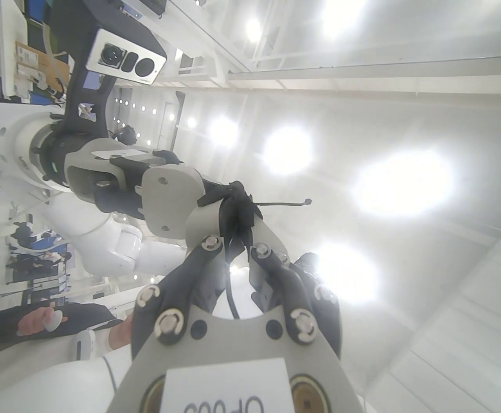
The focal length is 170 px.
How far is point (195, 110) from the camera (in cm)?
606.8
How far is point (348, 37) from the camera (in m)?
3.419
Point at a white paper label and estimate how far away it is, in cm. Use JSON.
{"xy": [256, 386], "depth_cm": 4.8}
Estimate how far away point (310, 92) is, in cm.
429.7
